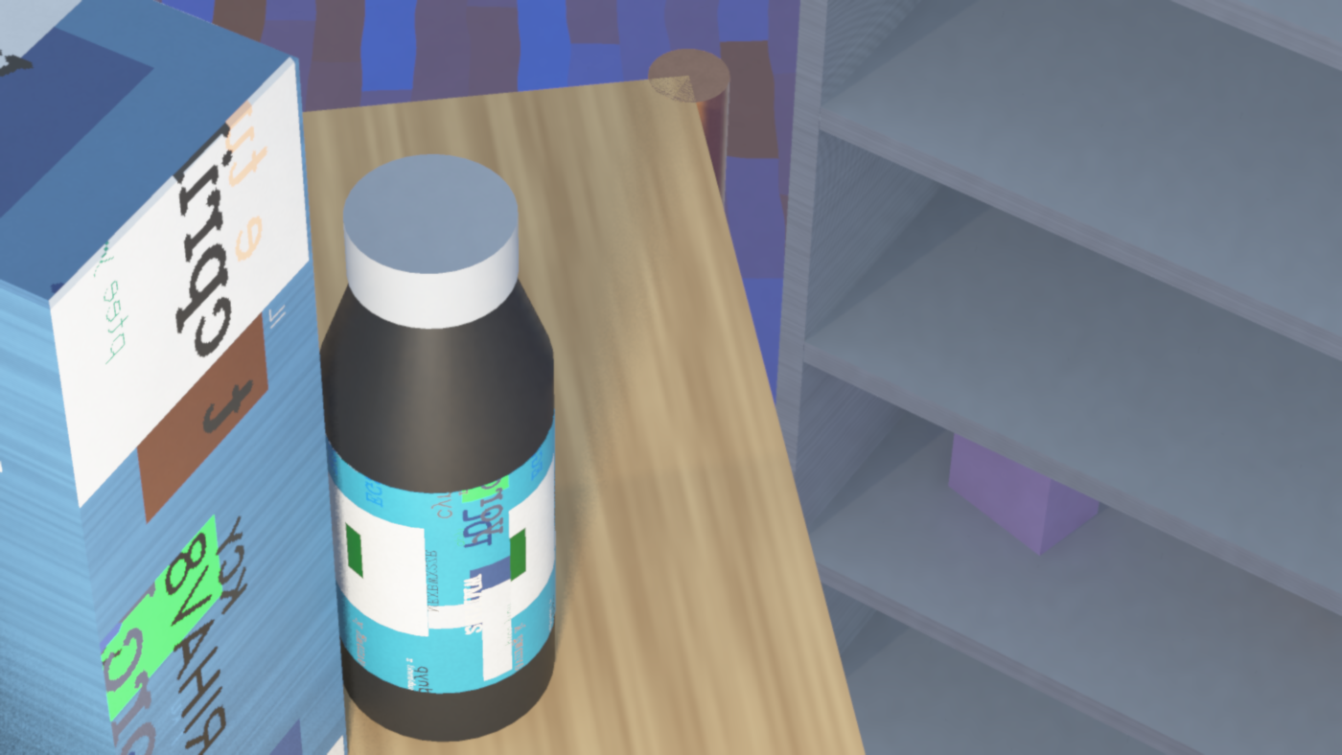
Teleop here, how wide is the bottle at pixel (440, 455) so I can set the jaws?
a) 1.6 in
b) 3.2 in
a
From where this photo was taken, how far away is the bottle at pixel (440, 455)?
a) 36.6 in
b) 24.7 in
b
